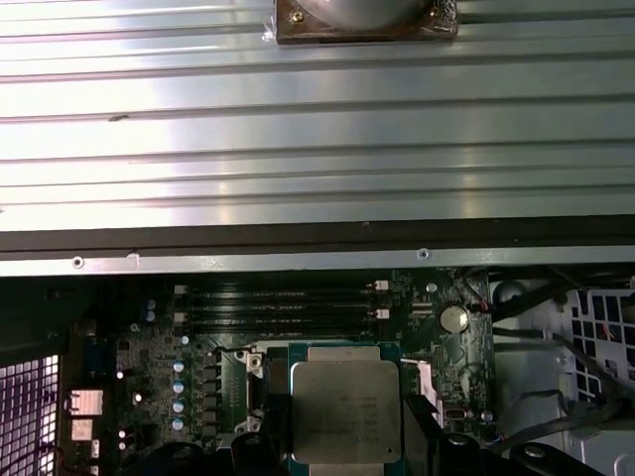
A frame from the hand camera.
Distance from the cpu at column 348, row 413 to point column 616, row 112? Taking depth into account, point column 616, row 112 and the cpu at column 348, row 413 are 347 millimeters apart.
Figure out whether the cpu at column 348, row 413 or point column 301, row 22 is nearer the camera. Depth-wise, of point column 301, row 22 and the cpu at column 348, row 413, the nearer is the cpu at column 348, row 413.
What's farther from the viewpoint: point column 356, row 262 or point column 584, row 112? Measured from the camera, the farther of point column 356, row 262 and point column 584, row 112 is point column 584, row 112.
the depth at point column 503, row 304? From the lens, point column 503, row 304 is about 305 millimeters away.
